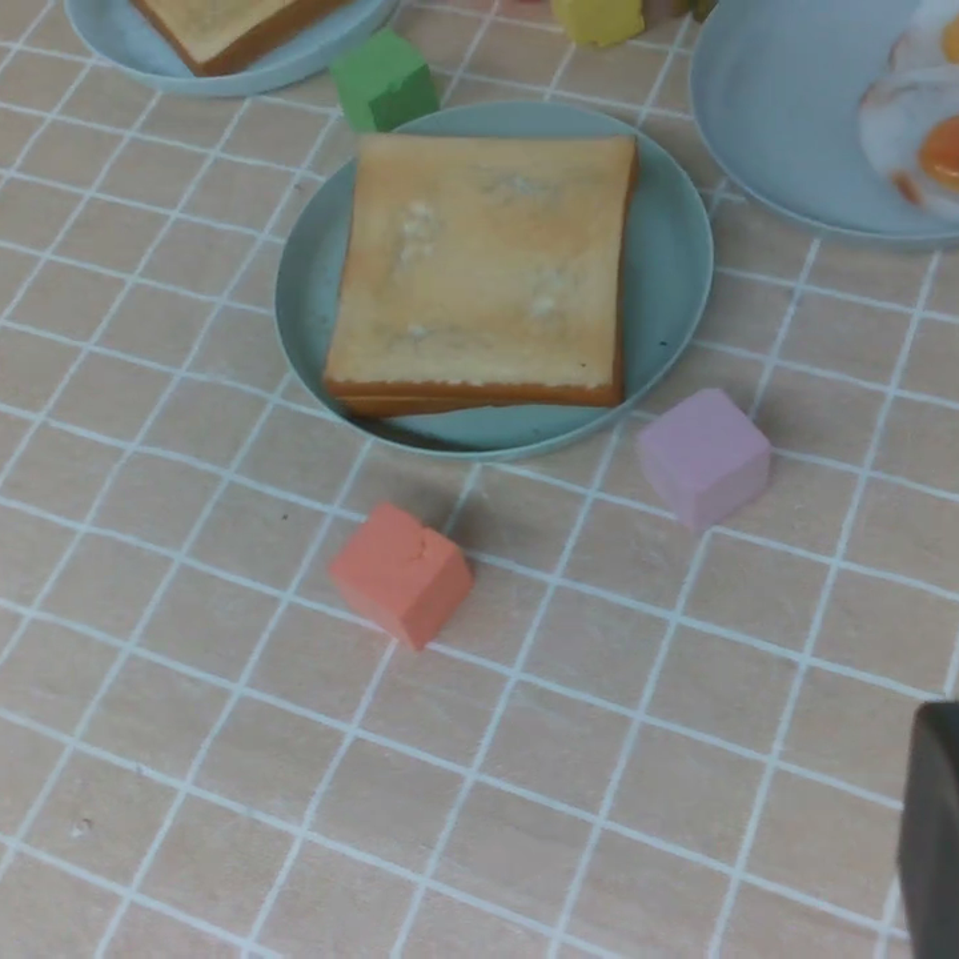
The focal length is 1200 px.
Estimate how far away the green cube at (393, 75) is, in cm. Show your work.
True size ≈ 4.4 cm
Edge pixels: (338, 101), (425, 62)
Size in the image = √((425 - 338)² + (101 - 62)²) = 95 px
Depth = focal length × true size / size in the image = 1200 × 4.4 / 95 = 55.6 cm
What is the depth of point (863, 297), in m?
0.505
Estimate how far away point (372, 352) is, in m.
0.472
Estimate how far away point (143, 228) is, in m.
0.582
